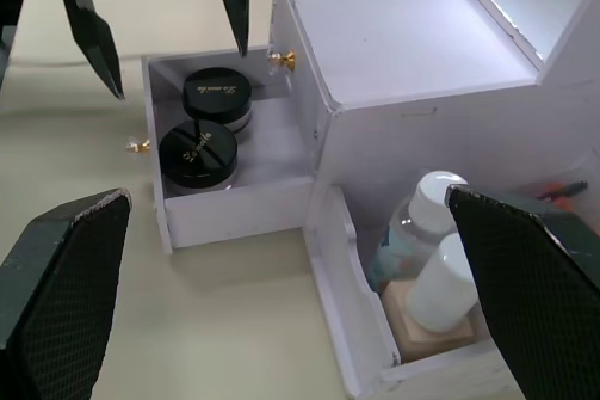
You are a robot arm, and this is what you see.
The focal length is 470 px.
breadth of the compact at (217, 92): 52 mm
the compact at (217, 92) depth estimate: 349 mm
